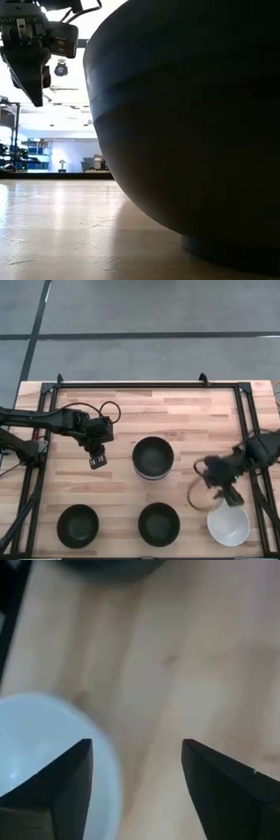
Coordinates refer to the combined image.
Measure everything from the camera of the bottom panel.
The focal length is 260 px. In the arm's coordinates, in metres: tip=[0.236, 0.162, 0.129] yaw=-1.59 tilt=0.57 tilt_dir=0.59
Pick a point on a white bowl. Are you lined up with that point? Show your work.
White bowl: at (23, 762)
Going straight down, the gripper lands at: (183, 739)
Error right in the picture: about -0.165 m
Error up in the picture: about -0.026 m
Picture right, in the arm's axes = (cos(yaw), sin(yaw)) = (cos(-1.59), sin(-1.59)) = (-0.019, -1.000)
Picture up, in the arm's axes = (-sin(yaw), cos(yaw)) = (1.000, -0.019)
Move = error right * picture right + error up * picture up = -0.165 * (-0.019, -1.000) + (-0.026) * (1.000, -0.019) = (-0.023, 0.165) m
Target = tip + move = (0.236, 0.162) + (-0.023, 0.165) = (0.213, 0.327) m
Length of the move = sqrt((-0.023)^2 + 0.165^2) = 0.167 m
Lined up (within 0.02 m)? 0.167 >= 0.02, so no
